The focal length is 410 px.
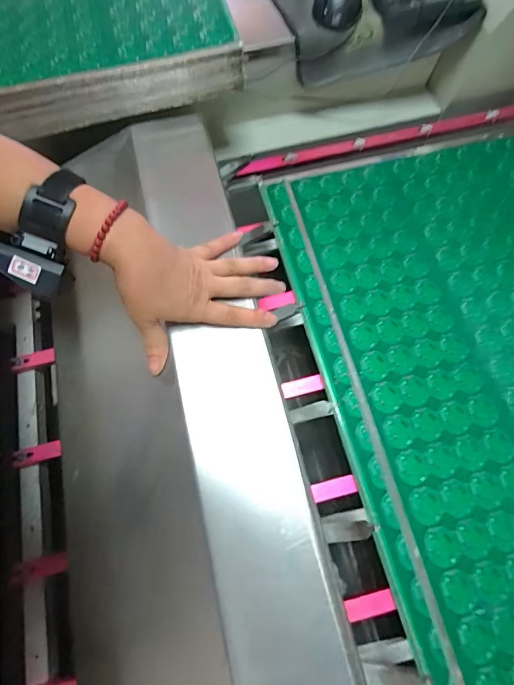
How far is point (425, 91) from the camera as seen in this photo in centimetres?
63.0

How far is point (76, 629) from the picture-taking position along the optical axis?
406mm

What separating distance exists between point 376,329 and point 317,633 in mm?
274

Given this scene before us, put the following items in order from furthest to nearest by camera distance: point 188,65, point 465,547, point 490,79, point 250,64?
1. point 490,79
2. point 250,64
3. point 465,547
4. point 188,65

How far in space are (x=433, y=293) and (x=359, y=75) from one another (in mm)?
326

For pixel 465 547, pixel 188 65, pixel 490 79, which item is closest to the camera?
pixel 188 65

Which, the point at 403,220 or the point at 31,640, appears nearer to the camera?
the point at 31,640

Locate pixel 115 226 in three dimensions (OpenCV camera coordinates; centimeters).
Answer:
(-11.3, -9.4, 30.7)

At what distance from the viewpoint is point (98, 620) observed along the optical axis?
0.405m

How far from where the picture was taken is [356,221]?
50.8cm

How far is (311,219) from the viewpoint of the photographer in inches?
19.84

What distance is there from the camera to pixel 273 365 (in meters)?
0.394

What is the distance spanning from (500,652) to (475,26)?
673 millimetres

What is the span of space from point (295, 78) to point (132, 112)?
241 mm

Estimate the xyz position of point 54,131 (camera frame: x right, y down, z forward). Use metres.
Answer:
(-0.233, -0.244, 0.419)

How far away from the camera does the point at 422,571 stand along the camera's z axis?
425mm

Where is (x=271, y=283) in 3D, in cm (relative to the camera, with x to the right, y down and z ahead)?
(1.3, -6.2, 39.8)

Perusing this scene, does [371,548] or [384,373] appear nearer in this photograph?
[384,373]

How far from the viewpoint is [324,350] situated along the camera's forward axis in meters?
0.467

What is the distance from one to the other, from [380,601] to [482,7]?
2.229 ft

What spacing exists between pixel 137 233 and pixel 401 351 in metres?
0.310

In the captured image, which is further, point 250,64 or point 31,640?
point 250,64

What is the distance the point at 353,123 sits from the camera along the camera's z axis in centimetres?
61.1
